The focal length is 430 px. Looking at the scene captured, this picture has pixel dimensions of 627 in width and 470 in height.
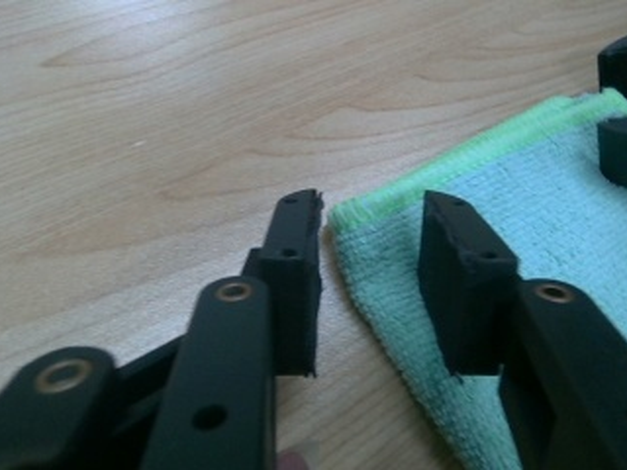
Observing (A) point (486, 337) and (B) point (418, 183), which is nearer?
(A) point (486, 337)

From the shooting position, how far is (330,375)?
101 mm

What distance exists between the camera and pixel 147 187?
4.54 inches

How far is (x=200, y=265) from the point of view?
0.108 m

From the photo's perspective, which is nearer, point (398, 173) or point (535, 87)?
point (398, 173)

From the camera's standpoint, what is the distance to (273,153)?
124 millimetres

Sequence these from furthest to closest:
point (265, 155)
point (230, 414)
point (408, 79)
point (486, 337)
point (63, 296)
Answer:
point (408, 79)
point (265, 155)
point (63, 296)
point (486, 337)
point (230, 414)

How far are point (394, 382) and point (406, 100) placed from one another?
90mm

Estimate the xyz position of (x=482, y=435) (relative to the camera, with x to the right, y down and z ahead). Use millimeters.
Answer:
(36, 42, 86)

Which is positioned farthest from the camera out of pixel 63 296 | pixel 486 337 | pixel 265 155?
pixel 265 155

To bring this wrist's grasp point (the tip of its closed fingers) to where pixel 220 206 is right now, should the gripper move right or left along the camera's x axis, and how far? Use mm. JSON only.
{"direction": "left", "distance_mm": 42}

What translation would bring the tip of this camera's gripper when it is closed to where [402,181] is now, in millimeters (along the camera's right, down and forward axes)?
(7, -17, 4)

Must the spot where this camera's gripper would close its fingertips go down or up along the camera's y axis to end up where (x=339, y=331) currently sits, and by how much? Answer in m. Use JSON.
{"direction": "down", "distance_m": 0.022}

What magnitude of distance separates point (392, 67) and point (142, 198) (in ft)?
0.303

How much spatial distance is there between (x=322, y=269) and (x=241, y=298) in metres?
0.035

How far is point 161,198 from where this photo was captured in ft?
0.375

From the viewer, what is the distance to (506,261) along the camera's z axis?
0.071m

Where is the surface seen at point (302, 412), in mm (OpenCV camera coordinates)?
(-2, 40, 97)

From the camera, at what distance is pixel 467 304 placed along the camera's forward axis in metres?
0.073

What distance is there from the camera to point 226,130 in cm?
12.6

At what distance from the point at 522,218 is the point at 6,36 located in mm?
156

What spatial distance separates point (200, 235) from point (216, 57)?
6.2 cm

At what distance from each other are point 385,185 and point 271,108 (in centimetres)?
4.4

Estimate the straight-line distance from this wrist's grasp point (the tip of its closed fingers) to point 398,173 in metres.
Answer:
0.028

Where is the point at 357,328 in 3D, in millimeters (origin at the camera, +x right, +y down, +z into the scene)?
(11, 22, 102)

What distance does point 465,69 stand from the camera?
15.0 cm

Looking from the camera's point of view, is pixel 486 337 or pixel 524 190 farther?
pixel 524 190
